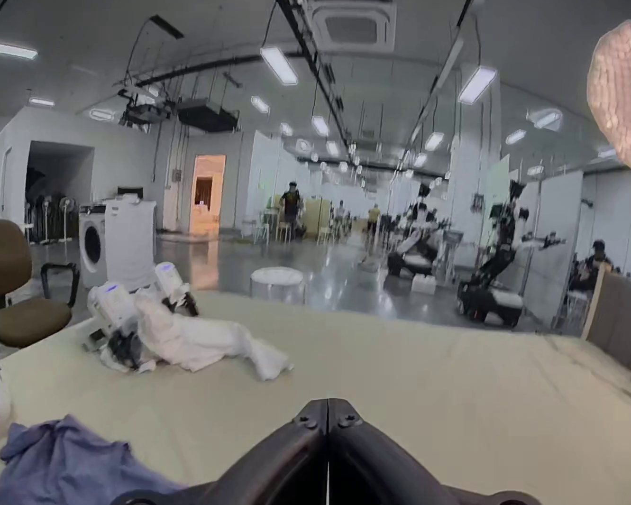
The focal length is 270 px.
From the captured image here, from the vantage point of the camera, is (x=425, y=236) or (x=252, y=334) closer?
(x=252, y=334)

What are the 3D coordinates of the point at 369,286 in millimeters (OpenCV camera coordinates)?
(707, 441, 3445)

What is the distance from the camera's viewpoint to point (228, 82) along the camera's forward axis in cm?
599.3

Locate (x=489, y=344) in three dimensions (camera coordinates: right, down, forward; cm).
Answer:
(61.8, 30.9, 77.9)

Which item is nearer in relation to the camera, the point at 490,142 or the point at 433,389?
the point at 433,389

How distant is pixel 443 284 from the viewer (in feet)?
12.01

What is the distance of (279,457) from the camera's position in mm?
62

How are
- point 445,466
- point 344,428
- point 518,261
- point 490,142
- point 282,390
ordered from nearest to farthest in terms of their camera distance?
point 344,428, point 445,466, point 282,390, point 518,261, point 490,142

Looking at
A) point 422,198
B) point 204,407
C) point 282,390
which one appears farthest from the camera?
point 422,198

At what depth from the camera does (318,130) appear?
7218 mm

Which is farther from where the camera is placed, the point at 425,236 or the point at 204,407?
the point at 425,236

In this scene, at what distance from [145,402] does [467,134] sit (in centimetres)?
666.2

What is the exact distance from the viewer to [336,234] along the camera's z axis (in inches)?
270.67

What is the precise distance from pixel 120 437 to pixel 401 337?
78.5cm

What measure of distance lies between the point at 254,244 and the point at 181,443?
5697 millimetres

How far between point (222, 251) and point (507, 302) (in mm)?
4582

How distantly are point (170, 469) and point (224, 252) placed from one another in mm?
4815

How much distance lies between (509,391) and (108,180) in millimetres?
7485

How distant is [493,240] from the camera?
2.49m

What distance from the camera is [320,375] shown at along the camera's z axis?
1.833 feet

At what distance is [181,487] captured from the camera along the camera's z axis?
0.23m

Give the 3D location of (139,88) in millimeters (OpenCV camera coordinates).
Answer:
(-3869, -3742, 4463)

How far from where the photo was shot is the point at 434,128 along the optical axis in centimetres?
616.7
